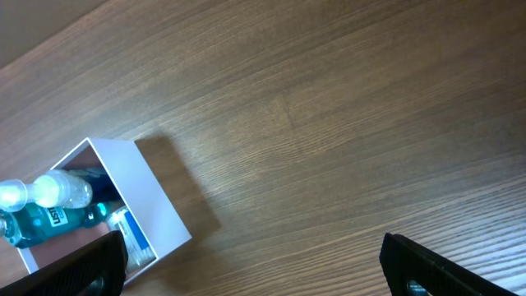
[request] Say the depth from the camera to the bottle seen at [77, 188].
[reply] 14.0 inches
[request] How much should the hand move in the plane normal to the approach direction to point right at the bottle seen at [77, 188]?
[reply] 9.8 inches left, 5.0 inches down
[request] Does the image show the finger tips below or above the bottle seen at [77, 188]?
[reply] below
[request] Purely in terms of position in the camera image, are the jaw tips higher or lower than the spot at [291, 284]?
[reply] higher
